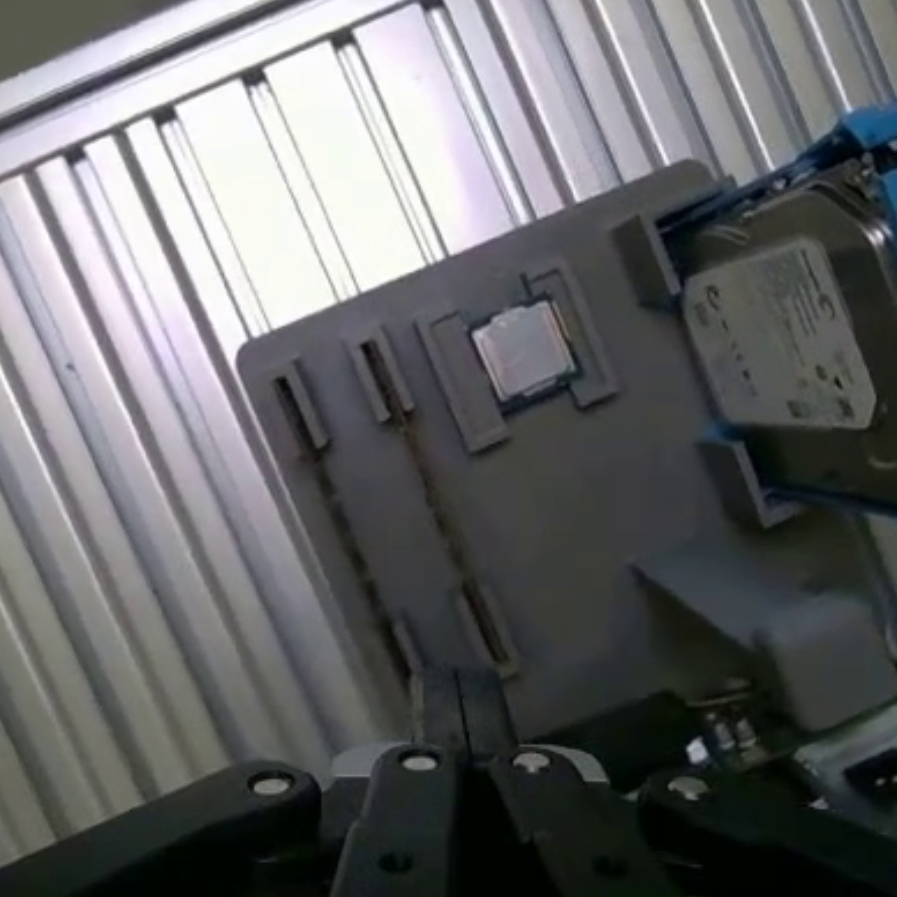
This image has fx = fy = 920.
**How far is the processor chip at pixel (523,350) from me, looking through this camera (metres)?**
~0.354 m

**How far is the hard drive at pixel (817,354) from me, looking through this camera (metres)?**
~0.272 m

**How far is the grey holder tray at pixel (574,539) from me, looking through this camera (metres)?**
~0.369 m

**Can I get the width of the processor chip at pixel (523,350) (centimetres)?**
~3.2 cm

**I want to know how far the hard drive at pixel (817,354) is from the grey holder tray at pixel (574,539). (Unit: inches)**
~5.1 in

